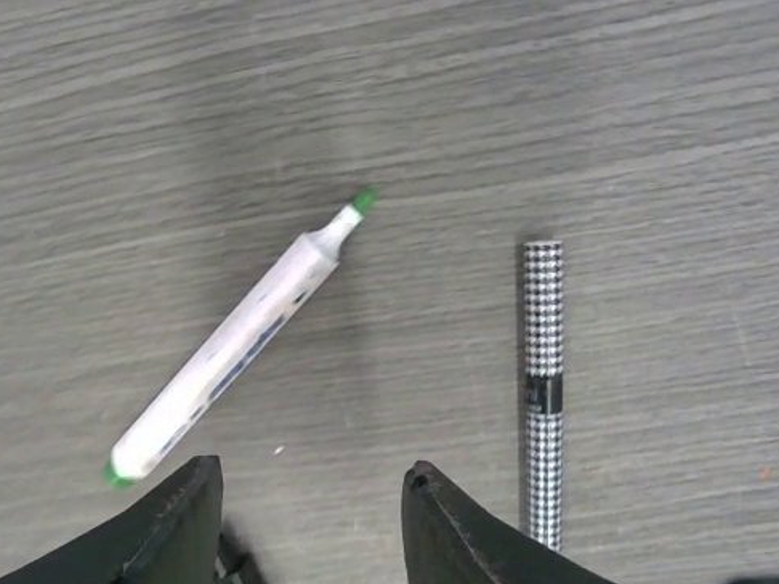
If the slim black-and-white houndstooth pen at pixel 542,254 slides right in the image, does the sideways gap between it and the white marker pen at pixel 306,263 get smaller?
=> No.
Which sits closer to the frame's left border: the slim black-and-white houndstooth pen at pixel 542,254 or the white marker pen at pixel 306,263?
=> The white marker pen.
